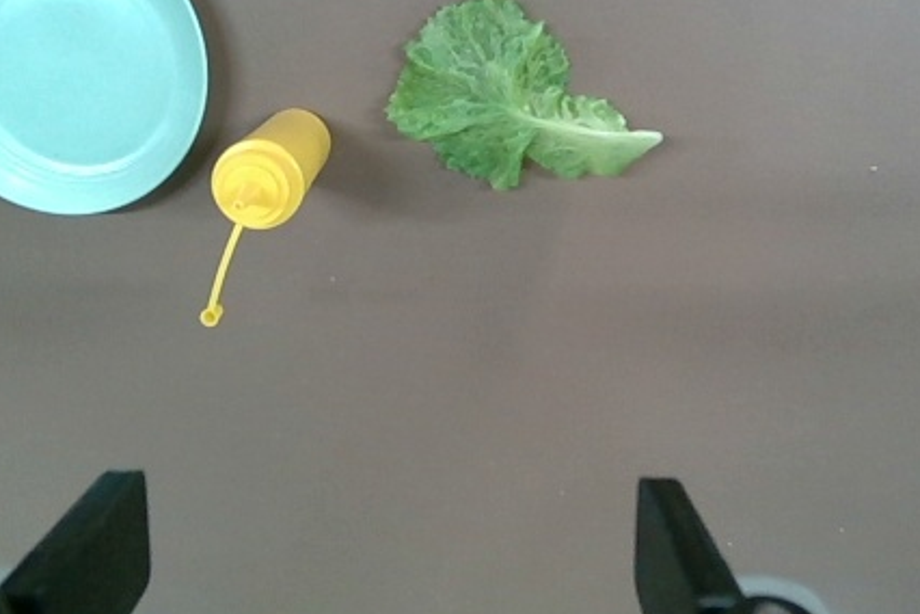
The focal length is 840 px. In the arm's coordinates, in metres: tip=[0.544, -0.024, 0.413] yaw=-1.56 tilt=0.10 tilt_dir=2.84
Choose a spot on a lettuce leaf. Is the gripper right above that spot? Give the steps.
Lettuce leaf: pixel (504, 94)
Going straight down, the gripper lands at: (450, 153)
Error right in the picture ≈ 0.035 m
Error up in the picture ≈ 0.042 m
Picture right, in the arm's axes = (cos(yaw), sin(yaw)) = (cos(-1.56), sin(-1.56)) = (0.011, -1.000)
Picture up, in the arm's axes = (-sin(yaw), cos(yaw)) = (1.000, 0.011)
Move = error right × picture right + error up × picture up = 0.035 × (0.011, -1.000) + 0.042 × (1.000, 0.011) = (0.042, -0.035) m
New position = tip + move = (0.544, -0.024) + (0.042, -0.035) = (0.586, -0.059) m
Distance to move = √(0.042² + (-0.035)²) = 0.055 m
Lined up (within 0.02 m)? 0.055 ≥ 0.02, so no
